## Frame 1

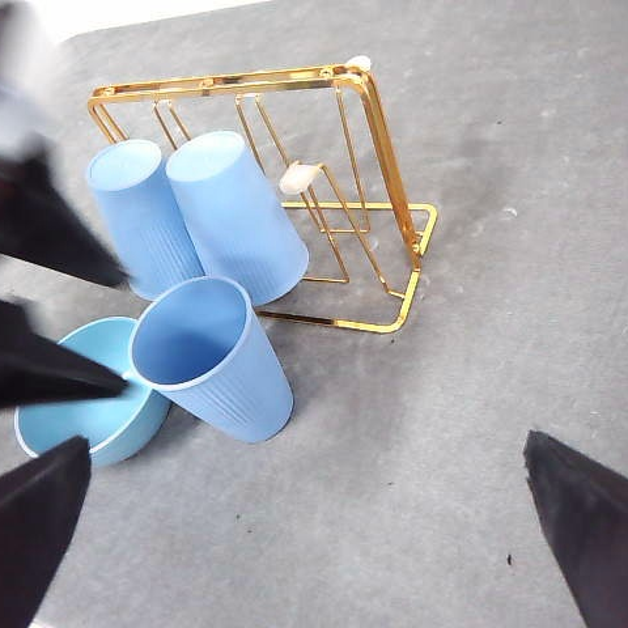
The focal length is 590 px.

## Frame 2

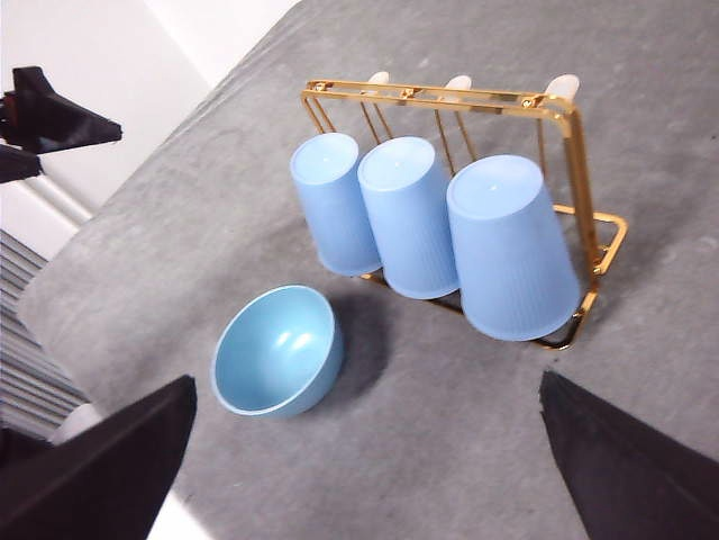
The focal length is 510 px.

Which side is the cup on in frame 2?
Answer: right
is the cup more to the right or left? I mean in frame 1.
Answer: left
